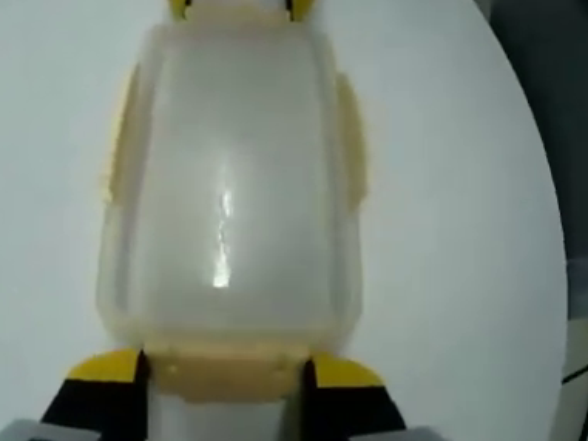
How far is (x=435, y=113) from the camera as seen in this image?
0.179m

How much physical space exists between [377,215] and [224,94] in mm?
96

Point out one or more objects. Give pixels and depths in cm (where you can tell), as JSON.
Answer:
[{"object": "clear plastic food container", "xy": [229, 184]}, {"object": "yellow end latch", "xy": [226, 369], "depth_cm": 11.1}]

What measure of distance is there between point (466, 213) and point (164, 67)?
0.185m

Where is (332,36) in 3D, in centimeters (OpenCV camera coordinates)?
(2.9, -11.5, 18.3)

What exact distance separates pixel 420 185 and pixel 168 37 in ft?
0.542

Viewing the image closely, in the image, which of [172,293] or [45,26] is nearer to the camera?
[172,293]

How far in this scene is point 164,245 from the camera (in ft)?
0.410

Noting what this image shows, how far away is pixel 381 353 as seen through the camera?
0.138 meters

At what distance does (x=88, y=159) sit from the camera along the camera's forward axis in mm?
138

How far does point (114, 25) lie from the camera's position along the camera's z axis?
16.3 centimetres

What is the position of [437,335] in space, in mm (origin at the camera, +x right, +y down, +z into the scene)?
(74, 56, 145)

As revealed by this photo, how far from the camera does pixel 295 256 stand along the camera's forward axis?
0.453 feet

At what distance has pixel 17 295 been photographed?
11.4 cm

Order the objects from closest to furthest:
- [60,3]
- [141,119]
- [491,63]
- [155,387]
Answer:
1. [155,387]
2. [141,119]
3. [60,3]
4. [491,63]

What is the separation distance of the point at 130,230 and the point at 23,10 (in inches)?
9.50

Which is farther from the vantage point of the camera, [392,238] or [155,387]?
[392,238]

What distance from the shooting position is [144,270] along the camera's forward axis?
121mm
